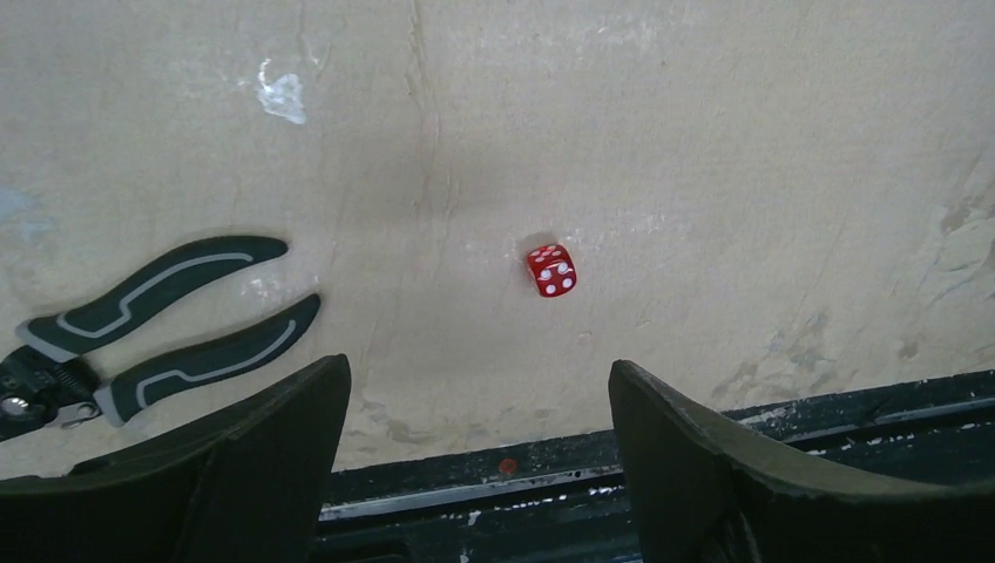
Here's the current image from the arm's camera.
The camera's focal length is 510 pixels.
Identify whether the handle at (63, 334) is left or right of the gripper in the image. Left
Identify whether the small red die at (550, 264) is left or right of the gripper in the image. Right
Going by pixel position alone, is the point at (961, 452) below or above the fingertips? Below
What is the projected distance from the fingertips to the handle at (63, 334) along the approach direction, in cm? Approximately 3 centimetres
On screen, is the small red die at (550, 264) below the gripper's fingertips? No
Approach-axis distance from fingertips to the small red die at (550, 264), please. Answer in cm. Approximately 7 centimetres
